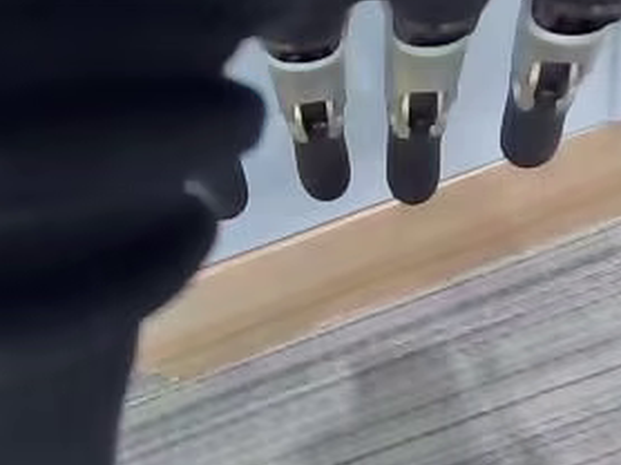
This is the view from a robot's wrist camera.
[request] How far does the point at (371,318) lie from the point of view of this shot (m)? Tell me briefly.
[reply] The distance from the camera to the point at (371,318) is 0.573m.
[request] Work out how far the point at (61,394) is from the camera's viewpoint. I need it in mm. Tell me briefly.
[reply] The z-distance from the camera to the point at (61,394) is 79mm.
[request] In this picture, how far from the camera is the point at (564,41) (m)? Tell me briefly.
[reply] The distance between the lens and the point at (564,41) is 0.126m.
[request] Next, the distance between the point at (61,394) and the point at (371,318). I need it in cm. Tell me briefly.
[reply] The distance separating the point at (61,394) and the point at (371,318) is roughly 50.3cm.
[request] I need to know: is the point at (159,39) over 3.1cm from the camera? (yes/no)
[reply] yes
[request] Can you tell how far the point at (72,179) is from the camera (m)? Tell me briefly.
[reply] In this image, the depth of the point at (72,179) is roughly 0.062m.
